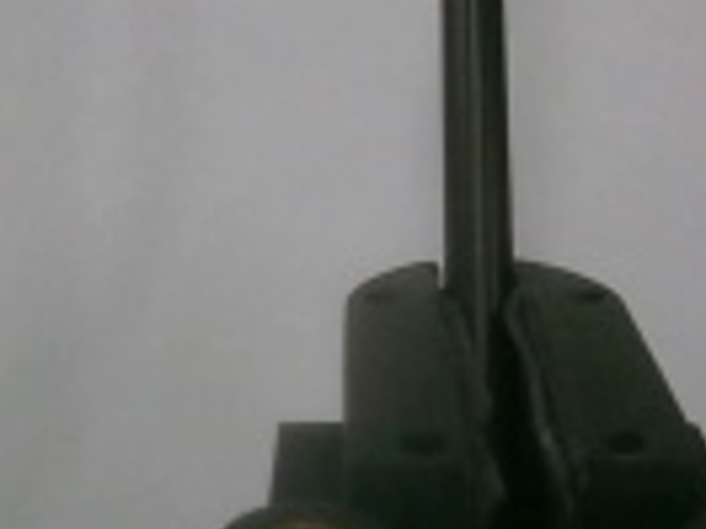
please estimate depth for the surface at (195, 130)

about 17.5 centimeters

Is the surface at (93, 419) or the surface at (623, 419) the nearer one?

the surface at (623, 419)

At what distance from the camera does the surface at (328, 253) appear?

about 16.8 centimeters

depth from camera for the surface at (109, 280)

about 16.1 centimeters

Tell me how far into the scene the surface at (318, 184) sits, measured from the camera.

about 17.3 centimeters

What distance is there between the surface at (195, 130) and the surface at (93, 419)?

about 4.8 centimeters

The surface at (542, 109) — depth?

about 18.6 centimeters

